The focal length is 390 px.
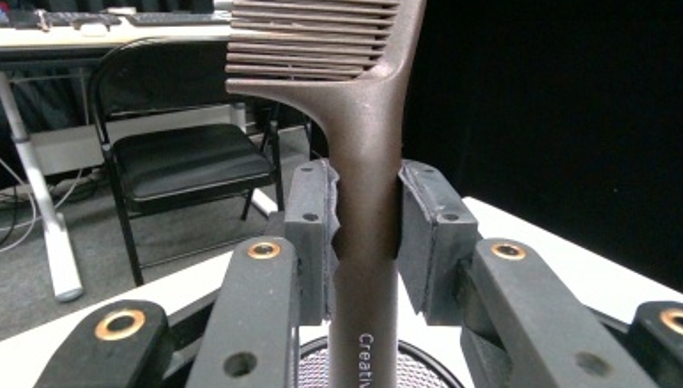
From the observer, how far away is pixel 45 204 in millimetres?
1277

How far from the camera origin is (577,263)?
39.4 centimetres

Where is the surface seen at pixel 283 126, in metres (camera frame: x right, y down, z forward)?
(-0.334, -0.389, 2.222)

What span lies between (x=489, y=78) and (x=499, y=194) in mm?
342

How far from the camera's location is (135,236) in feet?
4.57

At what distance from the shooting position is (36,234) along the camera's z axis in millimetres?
1397

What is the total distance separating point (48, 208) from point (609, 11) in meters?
1.71

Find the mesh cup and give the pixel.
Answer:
(422,383)

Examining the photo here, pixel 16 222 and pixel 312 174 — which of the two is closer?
pixel 312 174

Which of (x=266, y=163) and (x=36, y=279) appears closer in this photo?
(x=266, y=163)

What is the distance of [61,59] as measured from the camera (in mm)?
763

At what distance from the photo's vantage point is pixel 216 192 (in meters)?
0.98

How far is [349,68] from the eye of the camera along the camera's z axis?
3.89 inches

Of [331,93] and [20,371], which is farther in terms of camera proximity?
[20,371]

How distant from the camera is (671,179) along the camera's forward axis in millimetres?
804

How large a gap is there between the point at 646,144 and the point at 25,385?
42.13 inches

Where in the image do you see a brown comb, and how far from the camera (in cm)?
(365, 158), 9.9 cm

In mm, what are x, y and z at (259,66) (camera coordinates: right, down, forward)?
(-21, -33, 99)

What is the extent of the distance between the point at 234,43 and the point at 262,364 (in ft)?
0.26
